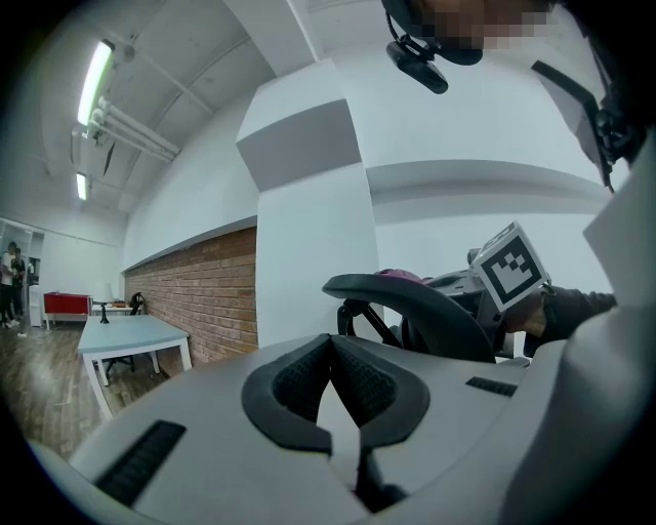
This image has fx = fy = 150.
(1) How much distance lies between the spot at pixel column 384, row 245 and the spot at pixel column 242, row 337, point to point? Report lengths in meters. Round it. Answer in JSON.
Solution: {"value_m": 0.84}
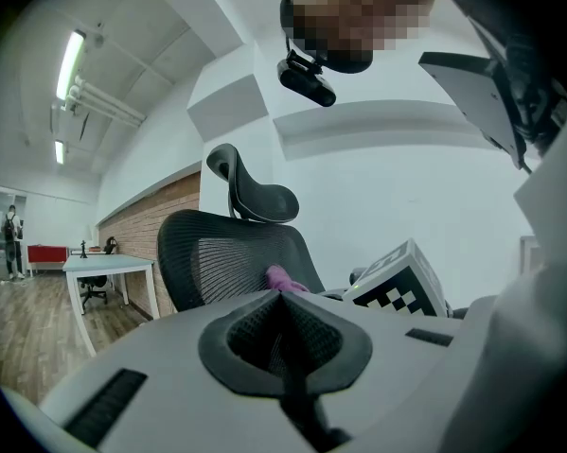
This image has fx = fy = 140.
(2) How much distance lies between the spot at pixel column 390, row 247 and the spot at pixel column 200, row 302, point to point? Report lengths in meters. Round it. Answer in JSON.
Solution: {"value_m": 0.68}
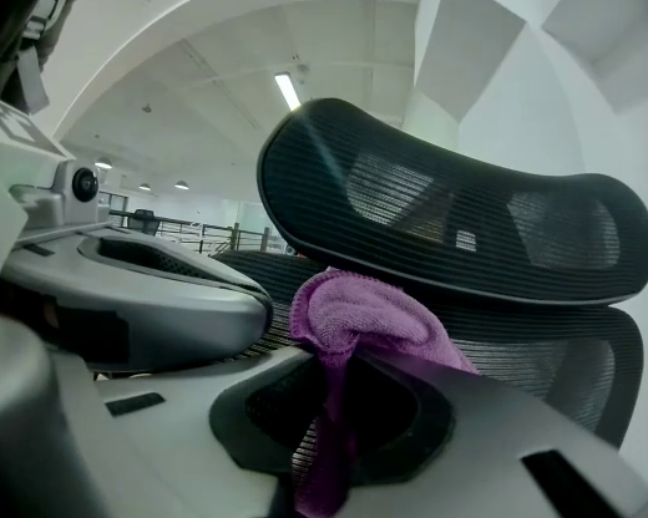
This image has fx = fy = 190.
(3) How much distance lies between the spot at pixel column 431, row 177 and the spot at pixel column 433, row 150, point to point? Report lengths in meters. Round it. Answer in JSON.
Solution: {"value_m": 0.02}
